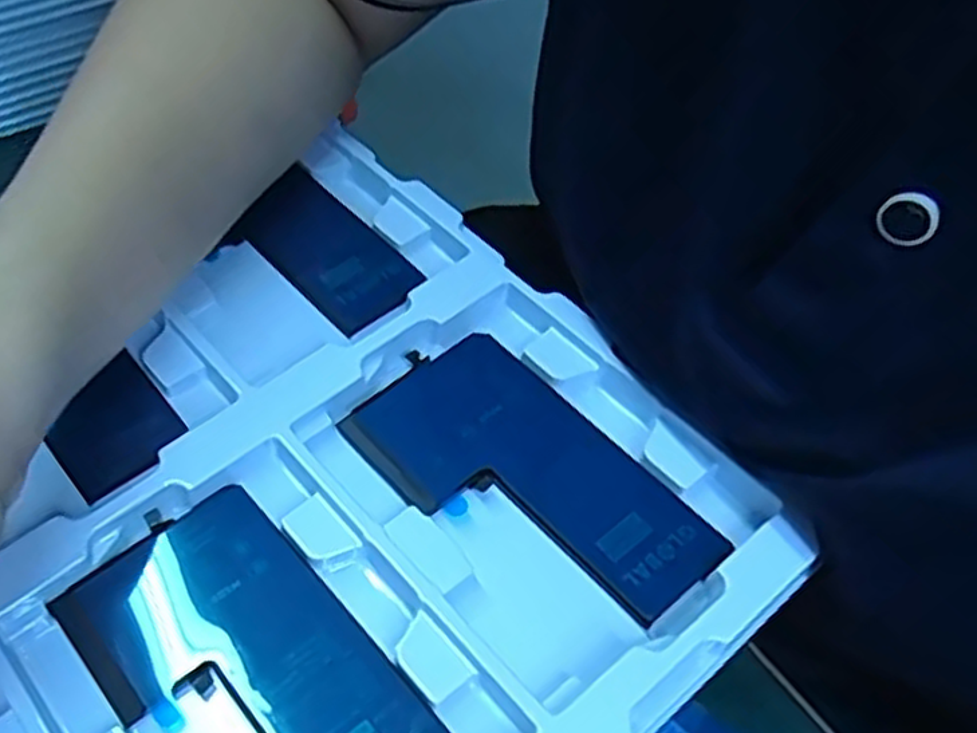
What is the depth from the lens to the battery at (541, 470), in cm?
27.6
